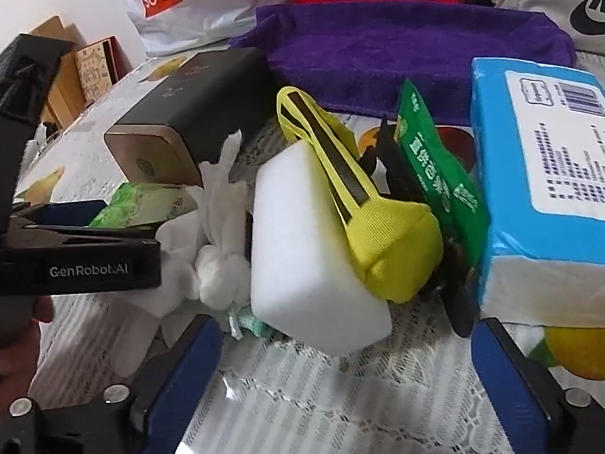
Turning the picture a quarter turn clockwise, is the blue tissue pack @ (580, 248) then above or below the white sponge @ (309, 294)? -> below
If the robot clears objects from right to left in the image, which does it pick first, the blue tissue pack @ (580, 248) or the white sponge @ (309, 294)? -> the blue tissue pack
